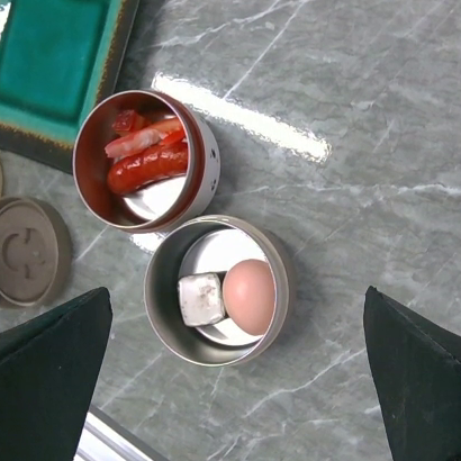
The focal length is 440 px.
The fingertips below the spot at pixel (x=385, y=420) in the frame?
No.
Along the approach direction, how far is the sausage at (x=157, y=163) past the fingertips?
20.4 cm.
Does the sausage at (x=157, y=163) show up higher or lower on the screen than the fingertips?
Higher.
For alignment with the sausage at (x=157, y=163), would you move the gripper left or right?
Left.
